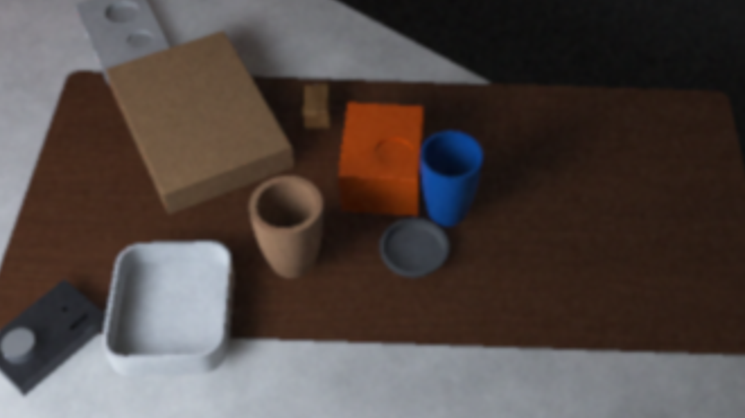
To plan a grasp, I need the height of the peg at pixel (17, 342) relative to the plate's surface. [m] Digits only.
0.01

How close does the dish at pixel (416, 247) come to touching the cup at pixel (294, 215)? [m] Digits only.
0.05

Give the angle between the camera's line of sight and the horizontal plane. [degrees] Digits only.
53

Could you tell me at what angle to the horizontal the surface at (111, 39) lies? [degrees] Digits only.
0

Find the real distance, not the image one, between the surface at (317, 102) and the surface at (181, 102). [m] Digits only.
0.13

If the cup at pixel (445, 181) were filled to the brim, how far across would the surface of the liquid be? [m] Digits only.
0.05

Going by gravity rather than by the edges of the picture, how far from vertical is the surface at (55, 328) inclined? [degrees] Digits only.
90

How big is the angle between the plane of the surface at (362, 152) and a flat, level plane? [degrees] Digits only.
1

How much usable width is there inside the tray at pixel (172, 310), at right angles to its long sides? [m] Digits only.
0.09

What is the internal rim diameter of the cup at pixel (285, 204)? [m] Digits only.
0.05

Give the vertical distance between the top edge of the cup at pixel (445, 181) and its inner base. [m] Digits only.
0.07

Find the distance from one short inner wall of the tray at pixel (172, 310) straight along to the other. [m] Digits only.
0.10

